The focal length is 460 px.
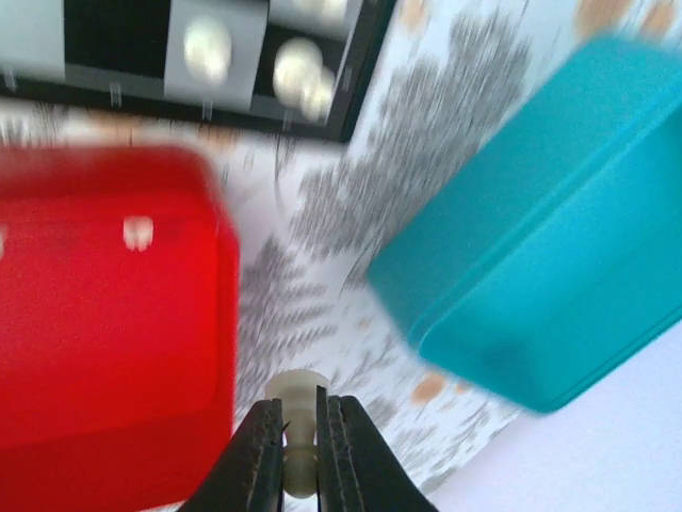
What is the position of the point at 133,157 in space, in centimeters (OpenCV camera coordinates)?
(-7.9, -3.8, 16.8)

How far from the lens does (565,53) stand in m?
0.230

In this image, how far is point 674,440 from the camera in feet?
1.234

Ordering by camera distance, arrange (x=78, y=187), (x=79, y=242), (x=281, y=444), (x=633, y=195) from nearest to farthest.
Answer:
(x=281, y=444), (x=78, y=187), (x=79, y=242), (x=633, y=195)

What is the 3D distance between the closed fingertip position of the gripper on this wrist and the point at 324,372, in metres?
0.224

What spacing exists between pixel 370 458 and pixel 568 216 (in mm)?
280

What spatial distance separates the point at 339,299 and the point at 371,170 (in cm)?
8.4

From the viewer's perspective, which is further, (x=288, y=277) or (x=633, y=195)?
(x=633, y=195)

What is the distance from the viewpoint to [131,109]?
0.510 feet

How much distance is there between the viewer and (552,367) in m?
0.355

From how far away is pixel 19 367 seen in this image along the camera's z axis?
21.6cm

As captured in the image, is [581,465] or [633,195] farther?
[581,465]

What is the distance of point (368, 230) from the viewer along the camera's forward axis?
0.827ft

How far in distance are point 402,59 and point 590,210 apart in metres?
0.180

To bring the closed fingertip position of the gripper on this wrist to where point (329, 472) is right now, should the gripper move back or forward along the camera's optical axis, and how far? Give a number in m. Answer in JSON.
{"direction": "back", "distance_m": 0.027}

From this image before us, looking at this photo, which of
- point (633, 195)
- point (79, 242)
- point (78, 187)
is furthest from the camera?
point (633, 195)

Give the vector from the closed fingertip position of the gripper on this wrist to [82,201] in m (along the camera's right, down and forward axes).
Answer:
(-0.074, -0.052, 0.041)

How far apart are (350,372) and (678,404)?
26.5cm

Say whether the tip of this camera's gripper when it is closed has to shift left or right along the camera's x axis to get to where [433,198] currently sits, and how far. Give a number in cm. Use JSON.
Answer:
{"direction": "right", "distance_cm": 5.6}

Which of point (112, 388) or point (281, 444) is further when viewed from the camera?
point (112, 388)

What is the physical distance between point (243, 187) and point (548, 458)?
0.398 metres

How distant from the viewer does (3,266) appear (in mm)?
182

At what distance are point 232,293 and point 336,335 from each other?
0.437ft

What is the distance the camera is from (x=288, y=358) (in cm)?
29.2

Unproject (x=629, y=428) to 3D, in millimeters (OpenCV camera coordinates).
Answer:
(238, 143, 401)

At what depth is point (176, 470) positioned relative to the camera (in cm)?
25.5

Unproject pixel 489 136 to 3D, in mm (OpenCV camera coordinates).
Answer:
(75, -62, 243)
